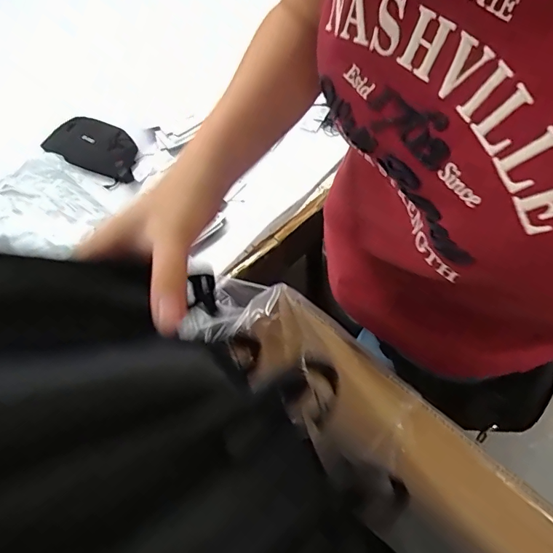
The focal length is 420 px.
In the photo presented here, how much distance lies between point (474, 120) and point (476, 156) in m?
0.02

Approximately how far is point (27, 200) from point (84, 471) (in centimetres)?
55.6

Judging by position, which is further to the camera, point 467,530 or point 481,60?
point 467,530

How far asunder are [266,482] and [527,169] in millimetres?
180

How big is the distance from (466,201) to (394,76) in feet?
0.26

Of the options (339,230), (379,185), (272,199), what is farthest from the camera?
(272,199)

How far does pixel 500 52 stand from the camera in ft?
0.62

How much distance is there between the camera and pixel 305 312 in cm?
39.4

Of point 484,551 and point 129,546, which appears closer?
point 129,546

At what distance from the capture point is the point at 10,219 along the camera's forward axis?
57.6 centimetres

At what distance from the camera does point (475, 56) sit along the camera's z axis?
0.646 feet

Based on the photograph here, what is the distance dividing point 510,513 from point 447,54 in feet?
1.72

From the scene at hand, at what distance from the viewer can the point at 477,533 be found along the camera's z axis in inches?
19.72

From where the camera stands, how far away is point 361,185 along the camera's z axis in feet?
1.15

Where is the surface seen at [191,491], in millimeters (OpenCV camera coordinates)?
(-32, 80, 157)

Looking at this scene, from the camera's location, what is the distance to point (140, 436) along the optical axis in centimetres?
15.7

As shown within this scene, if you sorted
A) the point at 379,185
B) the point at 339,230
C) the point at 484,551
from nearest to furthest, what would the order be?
the point at 379,185, the point at 339,230, the point at 484,551

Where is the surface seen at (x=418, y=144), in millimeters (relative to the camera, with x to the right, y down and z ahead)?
(76, -71, 227)

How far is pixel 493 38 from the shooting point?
0.19 meters

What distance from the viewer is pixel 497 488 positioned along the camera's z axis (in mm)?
519

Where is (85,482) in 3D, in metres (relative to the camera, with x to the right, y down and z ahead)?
(-0.063, 0.068, 0.140)

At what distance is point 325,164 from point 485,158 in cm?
59.3

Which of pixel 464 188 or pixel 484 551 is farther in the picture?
pixel 484 551
